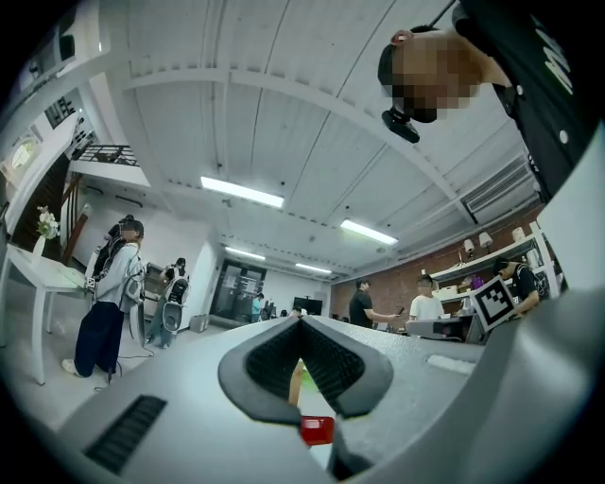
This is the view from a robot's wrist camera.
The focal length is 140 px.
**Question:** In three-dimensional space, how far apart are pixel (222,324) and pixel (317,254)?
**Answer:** Estimated: 4.52 metres.

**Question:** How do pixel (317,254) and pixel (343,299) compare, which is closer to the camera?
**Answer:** Pixel (317,254), I think.

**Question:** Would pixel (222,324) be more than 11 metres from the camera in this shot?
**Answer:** No

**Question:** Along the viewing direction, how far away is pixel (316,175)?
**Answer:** It's roughly 2.00 metres from the lens.

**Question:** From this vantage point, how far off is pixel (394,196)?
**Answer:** It's roughly 2.05 metres from the lens.

